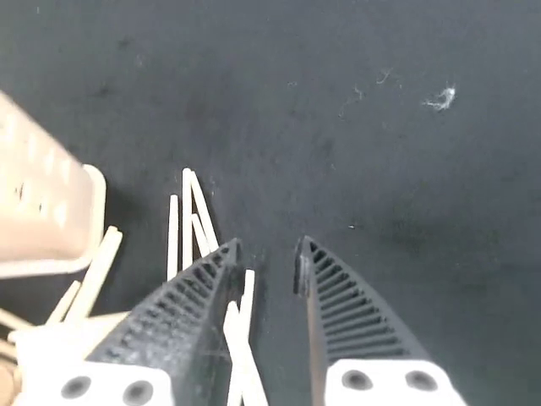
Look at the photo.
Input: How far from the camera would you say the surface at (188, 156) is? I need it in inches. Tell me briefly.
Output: Looking through the camera, the surface at (188, 156) is about 10.2 in away.
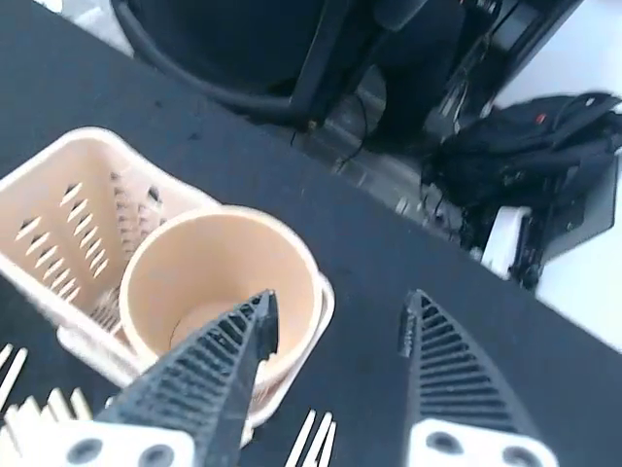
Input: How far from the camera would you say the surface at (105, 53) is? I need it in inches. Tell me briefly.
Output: Looking through the camera, the surface at (105, 53) is about 16.2 in away.
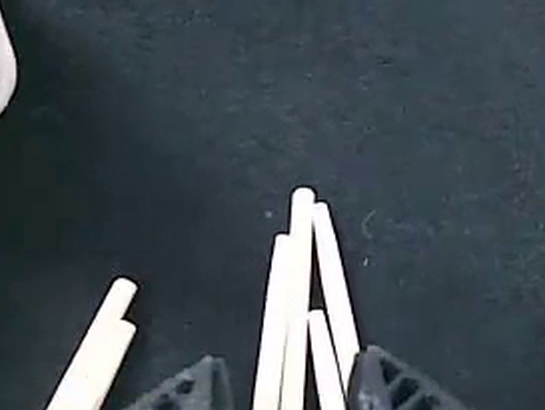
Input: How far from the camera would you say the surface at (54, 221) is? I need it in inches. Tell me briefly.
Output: Looking through the camera, the surface at (54, 221) is about 9.4 in away.
